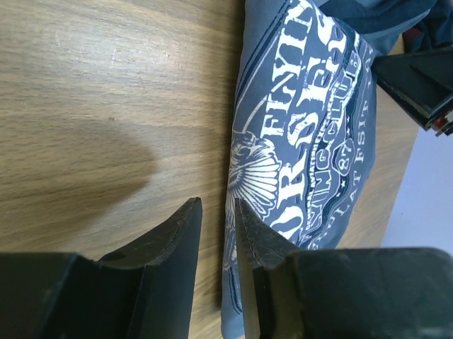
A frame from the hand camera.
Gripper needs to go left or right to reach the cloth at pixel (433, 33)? right
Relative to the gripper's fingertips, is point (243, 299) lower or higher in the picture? lower
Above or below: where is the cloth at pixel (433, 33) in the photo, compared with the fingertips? above
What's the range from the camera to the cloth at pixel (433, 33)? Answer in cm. 35.2
